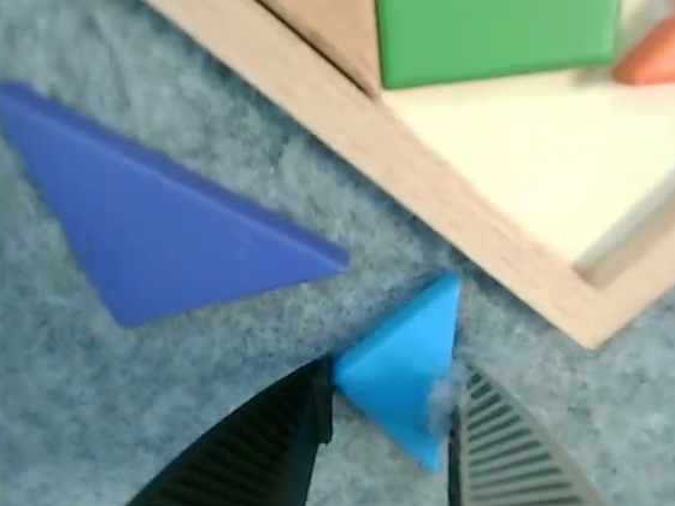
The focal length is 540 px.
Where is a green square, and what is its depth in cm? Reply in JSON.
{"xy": [488, 37], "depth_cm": 8.0}
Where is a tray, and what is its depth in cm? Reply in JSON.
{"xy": [369, 157], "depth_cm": 9.1}
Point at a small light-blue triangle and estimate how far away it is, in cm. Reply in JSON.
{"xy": [398, 362], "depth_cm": 11.2}
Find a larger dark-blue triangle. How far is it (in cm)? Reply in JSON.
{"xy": [151, 235], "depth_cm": 9.9}
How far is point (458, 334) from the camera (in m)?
0.117
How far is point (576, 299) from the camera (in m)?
0.102
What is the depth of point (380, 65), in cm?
8.5
